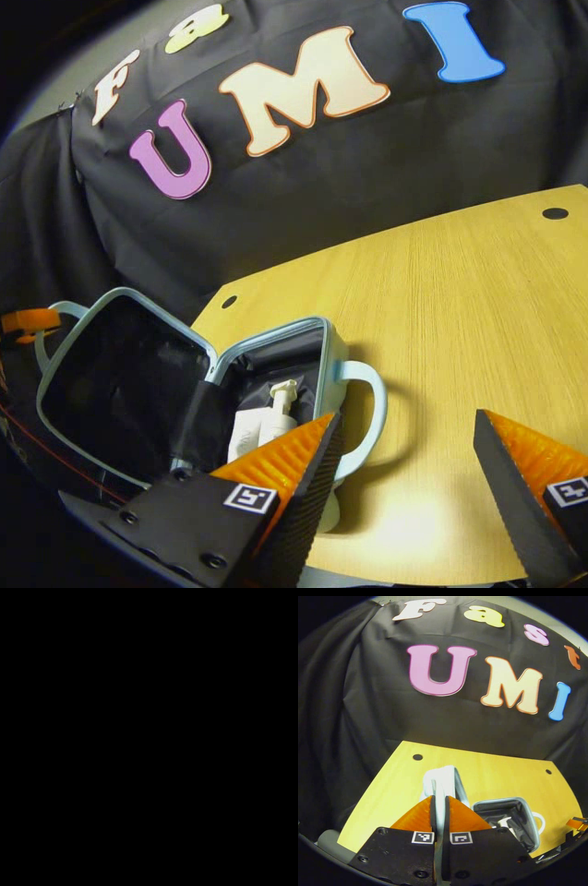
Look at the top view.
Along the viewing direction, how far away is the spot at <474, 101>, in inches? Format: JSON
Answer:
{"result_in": 17.6}
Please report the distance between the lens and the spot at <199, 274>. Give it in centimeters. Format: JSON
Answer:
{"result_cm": 100.6}
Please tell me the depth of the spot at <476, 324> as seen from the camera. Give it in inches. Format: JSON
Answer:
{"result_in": 13.1}
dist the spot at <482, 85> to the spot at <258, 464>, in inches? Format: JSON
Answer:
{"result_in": 31.7}
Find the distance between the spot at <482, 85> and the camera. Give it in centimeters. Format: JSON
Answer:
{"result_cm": 41.0}
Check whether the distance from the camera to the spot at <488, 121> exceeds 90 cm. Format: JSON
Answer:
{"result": false}
